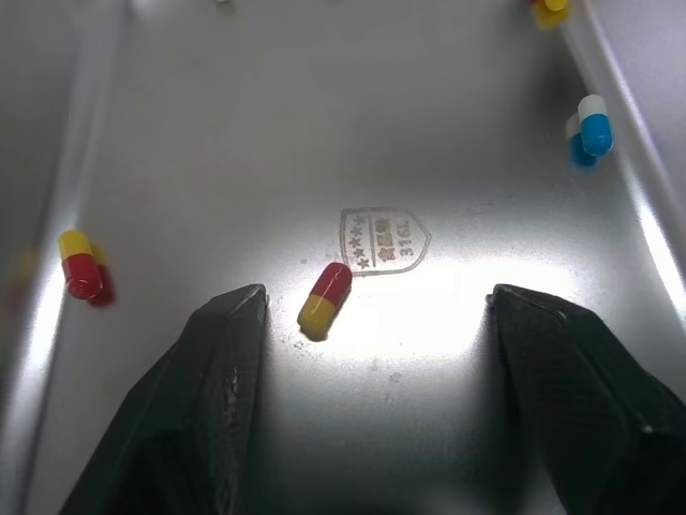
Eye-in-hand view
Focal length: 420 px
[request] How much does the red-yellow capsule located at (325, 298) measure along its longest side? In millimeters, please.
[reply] About 20 millimeters
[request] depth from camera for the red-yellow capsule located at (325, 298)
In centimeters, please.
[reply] About 10.2 centimeters
